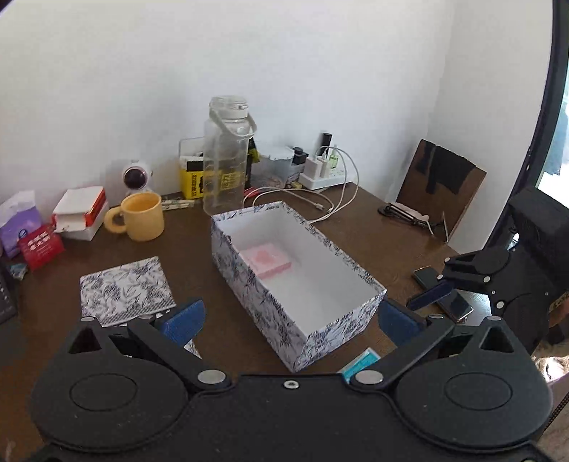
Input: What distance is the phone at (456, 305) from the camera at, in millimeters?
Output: The phone at (456, 305) sits about 476 mm away.
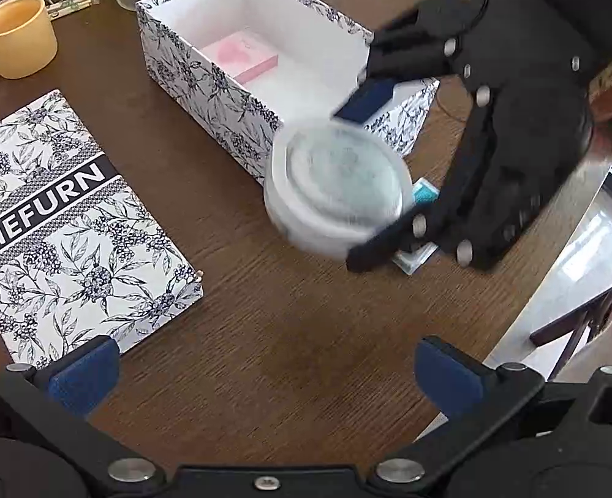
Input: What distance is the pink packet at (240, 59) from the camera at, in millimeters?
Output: The pink packet at (240, 59) sits about 486 mm away.
